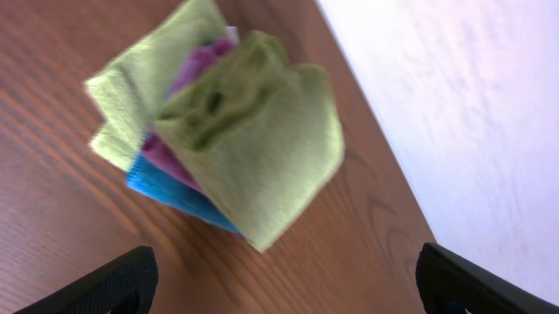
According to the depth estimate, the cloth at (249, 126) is 20.4cm from the camera.
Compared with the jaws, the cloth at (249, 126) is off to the left.
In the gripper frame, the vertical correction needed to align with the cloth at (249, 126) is 0.2cm up.
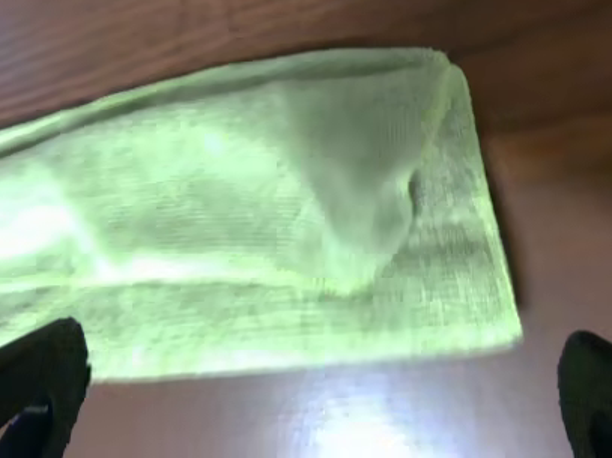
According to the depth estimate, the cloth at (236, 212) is 17.7cm from the camera.
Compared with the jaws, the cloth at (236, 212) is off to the left.
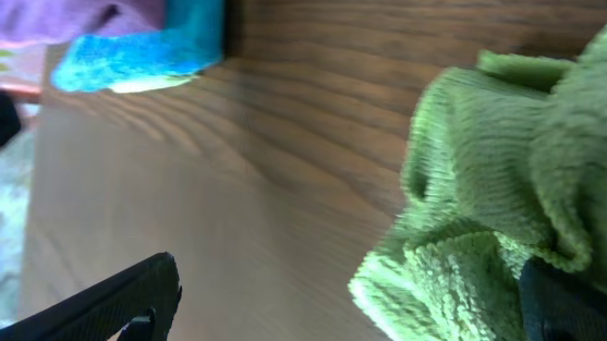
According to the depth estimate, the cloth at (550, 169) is 8.6cm from the camera.
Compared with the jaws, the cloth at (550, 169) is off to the right.
